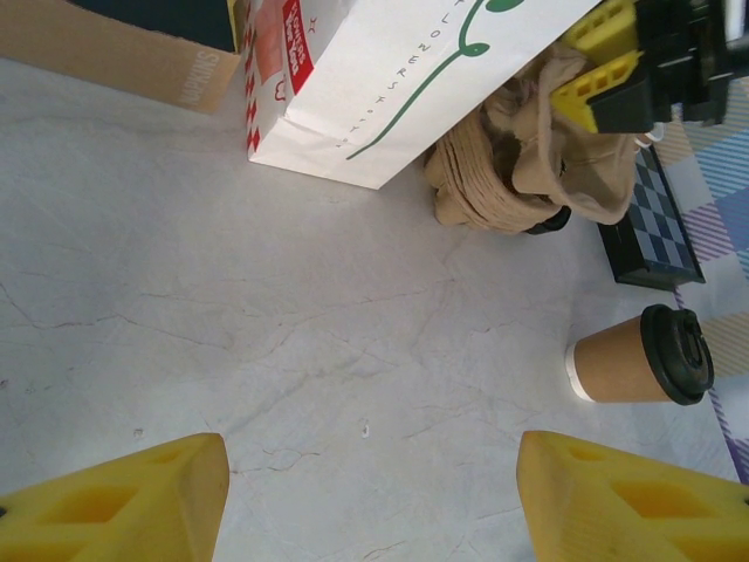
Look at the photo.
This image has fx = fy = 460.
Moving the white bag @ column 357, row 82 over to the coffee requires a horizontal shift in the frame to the right.
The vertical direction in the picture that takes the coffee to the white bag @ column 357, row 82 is up.
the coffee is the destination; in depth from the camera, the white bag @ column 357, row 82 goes farther
